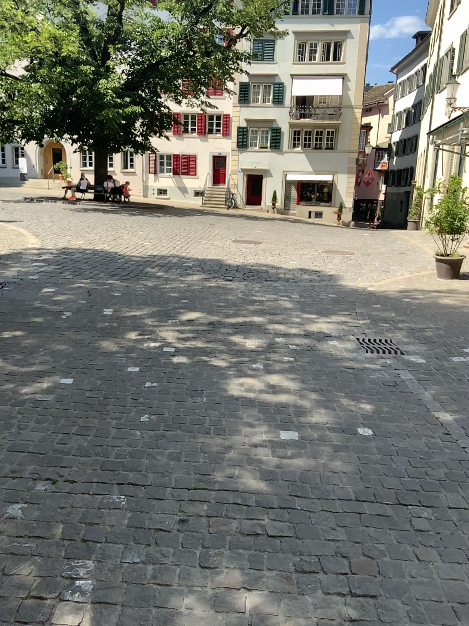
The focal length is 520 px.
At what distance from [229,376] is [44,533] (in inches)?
82.4

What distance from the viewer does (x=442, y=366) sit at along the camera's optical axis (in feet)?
14.7

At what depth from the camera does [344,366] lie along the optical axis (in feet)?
14.4

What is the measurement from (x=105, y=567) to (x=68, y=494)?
0.52m

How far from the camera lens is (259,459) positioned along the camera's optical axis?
2764 mm

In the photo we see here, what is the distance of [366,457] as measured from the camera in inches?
113

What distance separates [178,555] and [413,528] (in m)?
1.02

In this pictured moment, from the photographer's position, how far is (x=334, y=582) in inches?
75.2

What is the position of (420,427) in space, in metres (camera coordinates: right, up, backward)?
(1.16, -0.73, -3.28)

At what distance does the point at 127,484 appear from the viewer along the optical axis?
8.04ft

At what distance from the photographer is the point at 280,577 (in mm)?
1919

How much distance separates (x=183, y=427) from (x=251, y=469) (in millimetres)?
584

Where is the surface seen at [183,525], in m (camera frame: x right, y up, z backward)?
(-0.22, -0.90, -2.18)

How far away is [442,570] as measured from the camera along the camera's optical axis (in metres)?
2.03

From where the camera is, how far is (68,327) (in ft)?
16.0

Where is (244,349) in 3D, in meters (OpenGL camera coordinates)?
(0.08, -0.35, -4.69)

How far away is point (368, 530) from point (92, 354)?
2715 mm

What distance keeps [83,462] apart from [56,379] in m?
1.20
